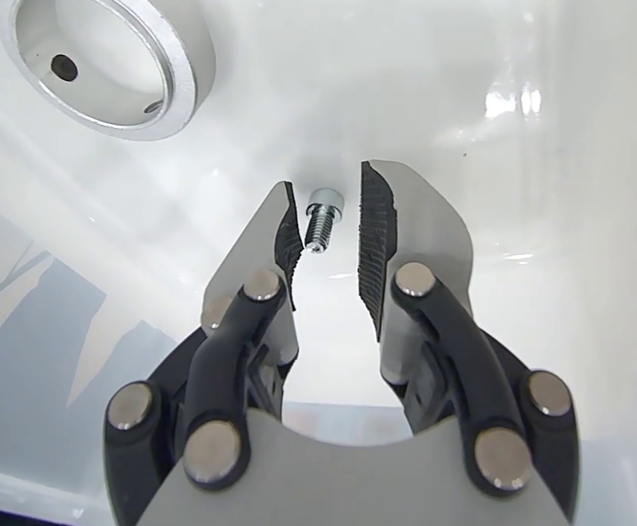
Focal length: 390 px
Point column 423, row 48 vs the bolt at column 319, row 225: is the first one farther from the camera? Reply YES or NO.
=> NO
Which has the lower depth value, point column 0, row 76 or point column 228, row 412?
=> Point column 228, row 412.
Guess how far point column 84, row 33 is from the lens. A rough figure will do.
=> Maybe 4 in.
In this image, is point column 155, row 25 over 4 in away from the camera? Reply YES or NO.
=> NO
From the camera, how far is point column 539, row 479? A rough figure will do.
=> Approximately 2 in.
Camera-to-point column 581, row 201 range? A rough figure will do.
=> Approximately 4 in.
